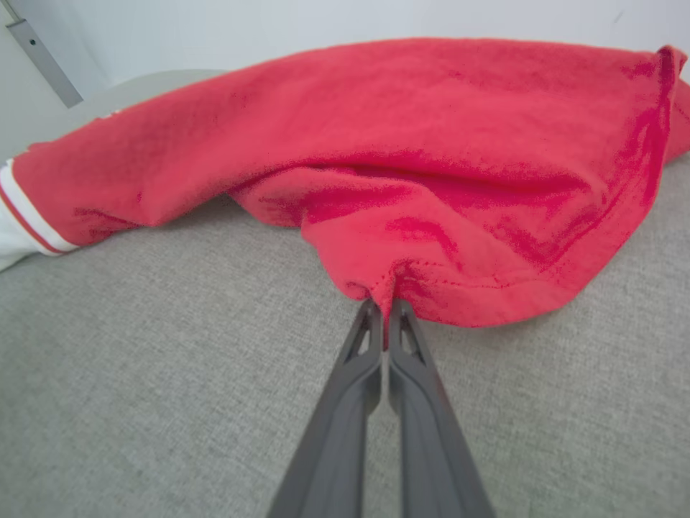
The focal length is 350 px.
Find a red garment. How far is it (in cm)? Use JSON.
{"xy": [456, 157], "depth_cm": 14.7}
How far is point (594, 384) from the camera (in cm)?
12.4
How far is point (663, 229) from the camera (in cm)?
16.3
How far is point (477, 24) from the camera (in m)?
0.474
